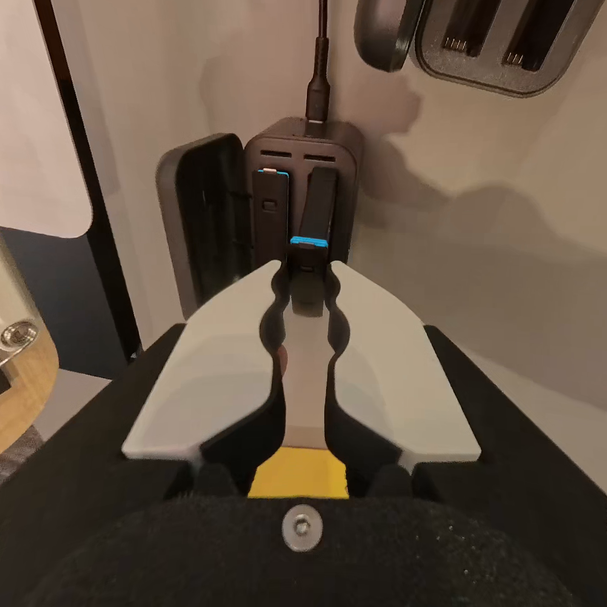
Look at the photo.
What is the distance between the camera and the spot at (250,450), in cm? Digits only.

7.1

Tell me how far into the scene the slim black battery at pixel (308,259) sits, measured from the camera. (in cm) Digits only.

12.8

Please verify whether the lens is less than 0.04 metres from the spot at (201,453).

no

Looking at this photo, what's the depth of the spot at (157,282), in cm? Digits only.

25.4

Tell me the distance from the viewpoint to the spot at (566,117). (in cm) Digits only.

14.9

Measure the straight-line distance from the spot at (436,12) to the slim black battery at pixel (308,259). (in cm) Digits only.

8.6

